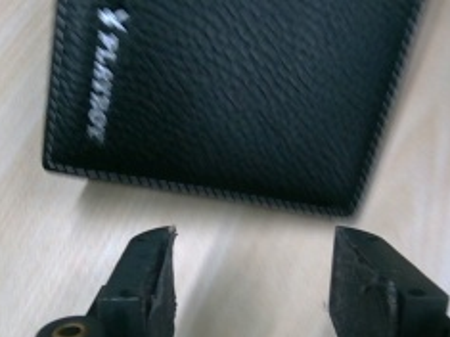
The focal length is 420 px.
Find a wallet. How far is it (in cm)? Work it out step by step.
Pixel: (221, 96)
Endpoints: (49, 76), (387, 109)
Size in pixels = √((387 - 49)² + (109 - 76)²) = 340 px
Real size ≈ 10.4 cm
Depth = focal length × real size / size in pixels = 420 × 10.4 / 340 = 12.8 cm
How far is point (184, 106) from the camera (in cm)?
12.4
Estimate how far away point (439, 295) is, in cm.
7.1
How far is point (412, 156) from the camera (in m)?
0.153
